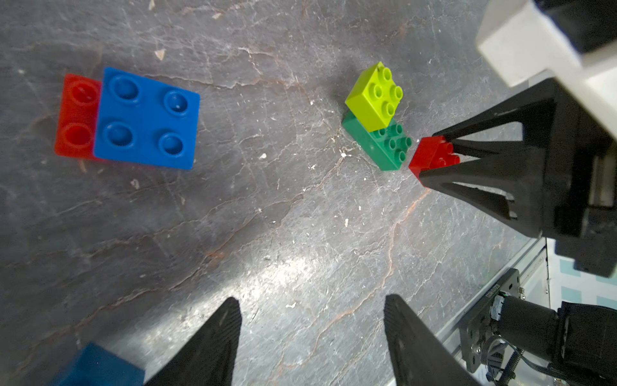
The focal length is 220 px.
Horizontal alignment with the small blue brick at (148, 113) requires moving which way, left or right? -> Left
Project the fingertip-to-small blue brick at (148, 113) vector onto the approach axis: how long is it? -> Approximately 0.026 m
